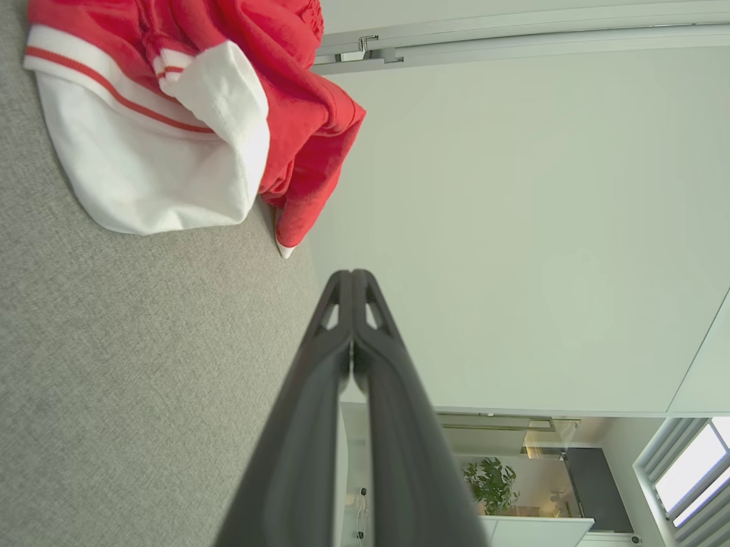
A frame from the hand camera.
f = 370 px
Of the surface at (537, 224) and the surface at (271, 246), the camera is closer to the surface at (271, 246).
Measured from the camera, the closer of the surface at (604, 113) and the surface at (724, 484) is the surface at (604, 113).
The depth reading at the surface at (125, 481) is 16 centimetres.
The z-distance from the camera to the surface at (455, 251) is 82 centimetres.
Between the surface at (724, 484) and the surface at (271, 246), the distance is 314 centimetres.
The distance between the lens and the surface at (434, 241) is 81 centimetres.
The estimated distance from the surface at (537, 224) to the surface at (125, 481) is 77 centimetres.
